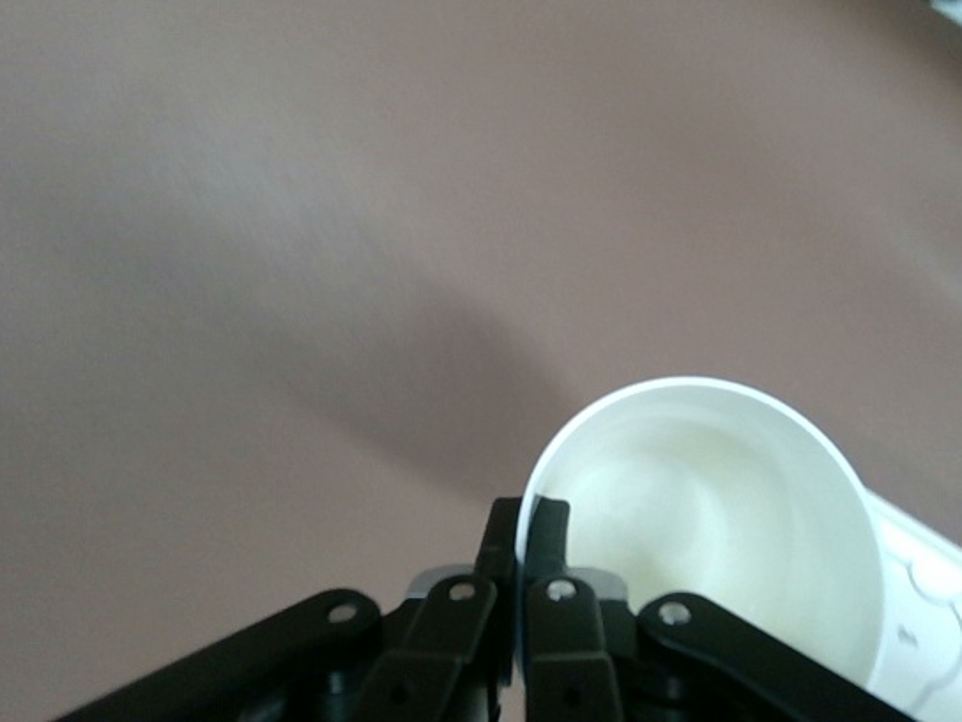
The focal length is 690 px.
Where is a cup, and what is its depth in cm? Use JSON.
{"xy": [701, 487], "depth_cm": 20.1}
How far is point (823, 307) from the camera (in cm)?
31.6
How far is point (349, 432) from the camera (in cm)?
30.0
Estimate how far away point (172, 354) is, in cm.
30.1
